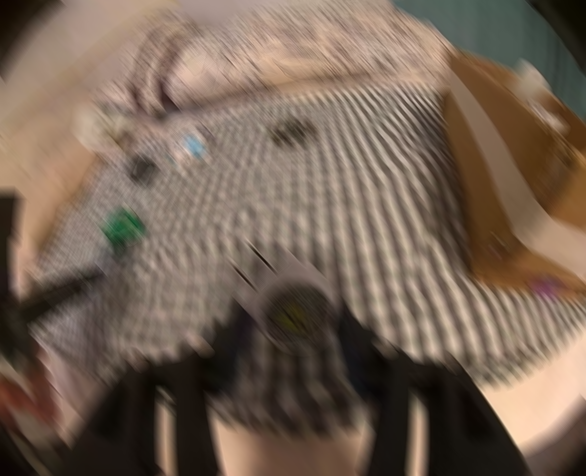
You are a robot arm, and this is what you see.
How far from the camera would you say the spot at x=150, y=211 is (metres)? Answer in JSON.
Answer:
{"answer_m": 0.285}
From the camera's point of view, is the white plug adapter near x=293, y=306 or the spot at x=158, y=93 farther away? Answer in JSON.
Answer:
{"answer": "spot at x=158, y=93"}
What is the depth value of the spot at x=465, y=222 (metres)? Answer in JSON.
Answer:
{"answer_m": 0.181}
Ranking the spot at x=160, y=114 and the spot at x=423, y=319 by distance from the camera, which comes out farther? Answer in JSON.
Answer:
{"answer": "spot at x=160, y=114"}
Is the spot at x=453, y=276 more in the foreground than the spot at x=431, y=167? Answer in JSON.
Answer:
{"answer": true}
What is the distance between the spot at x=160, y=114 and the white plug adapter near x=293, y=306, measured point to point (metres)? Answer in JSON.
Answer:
{"answer_m": 0.753}
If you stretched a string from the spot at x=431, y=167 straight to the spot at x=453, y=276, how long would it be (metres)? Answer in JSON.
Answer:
{"answer_m": 0.135}
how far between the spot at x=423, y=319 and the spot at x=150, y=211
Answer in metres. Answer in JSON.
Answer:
{"answer_m": 0.358}
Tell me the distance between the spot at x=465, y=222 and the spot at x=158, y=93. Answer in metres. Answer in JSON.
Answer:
{"answer_m": 0.675}
